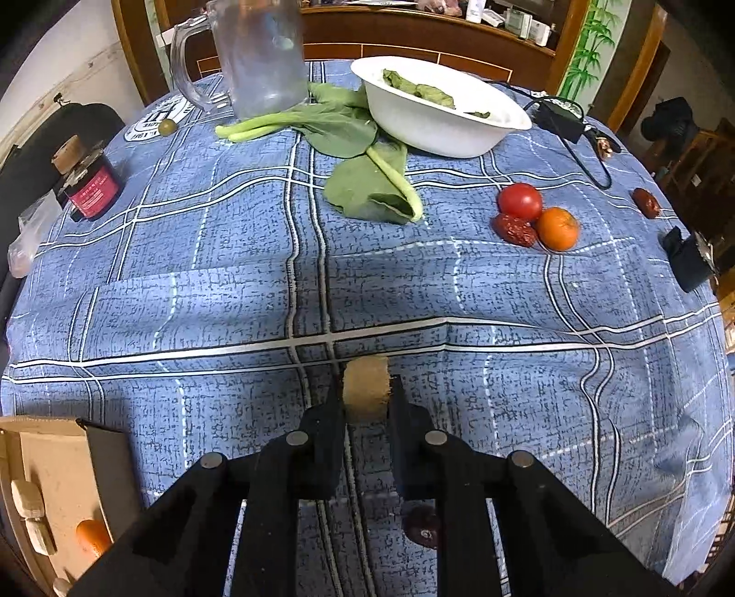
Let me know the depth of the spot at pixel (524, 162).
I'd say 0.209 m.
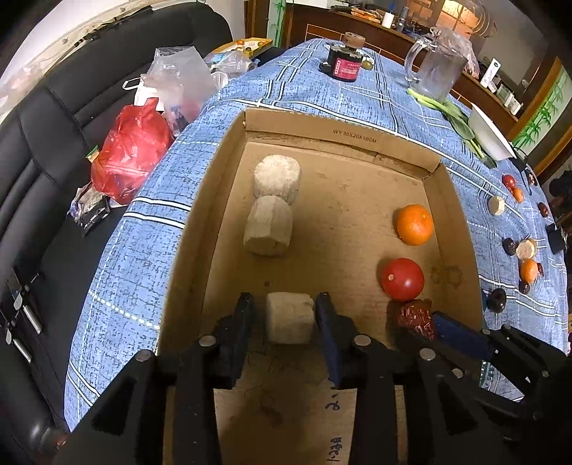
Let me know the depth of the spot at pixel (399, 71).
I'd say 0.365 m.
